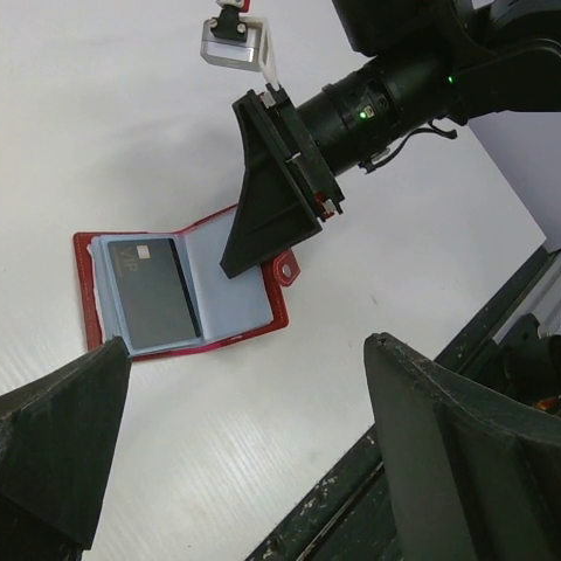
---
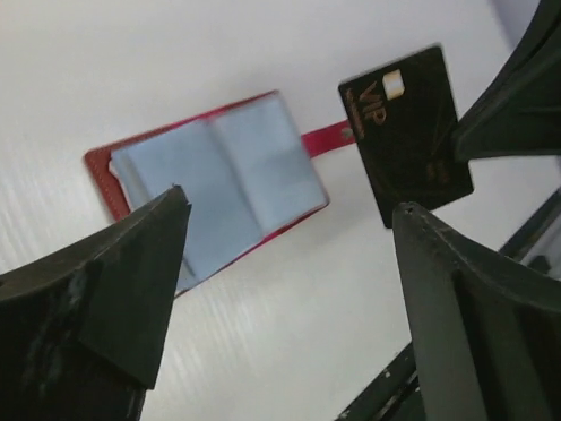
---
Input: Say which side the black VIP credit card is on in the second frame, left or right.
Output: right
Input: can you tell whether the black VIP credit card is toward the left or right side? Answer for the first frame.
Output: left
